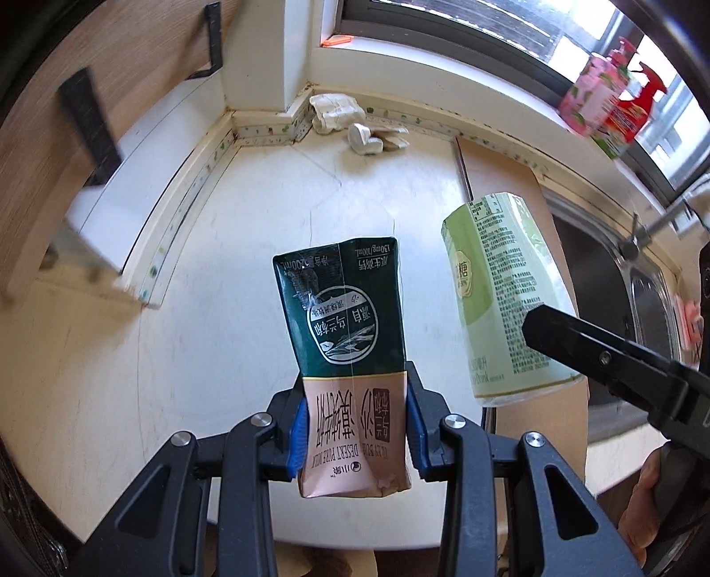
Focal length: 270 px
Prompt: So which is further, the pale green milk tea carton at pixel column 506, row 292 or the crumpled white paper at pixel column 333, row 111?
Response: the crumpled white paper

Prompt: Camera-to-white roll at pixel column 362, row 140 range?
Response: approx. 29.2 centimeters

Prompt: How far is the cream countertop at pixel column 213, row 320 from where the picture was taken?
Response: approx. 22.1 centimeters

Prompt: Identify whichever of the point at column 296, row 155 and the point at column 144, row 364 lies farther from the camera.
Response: the point at column 296, row 155

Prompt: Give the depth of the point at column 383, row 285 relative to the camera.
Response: approx. 10.0 centimeters

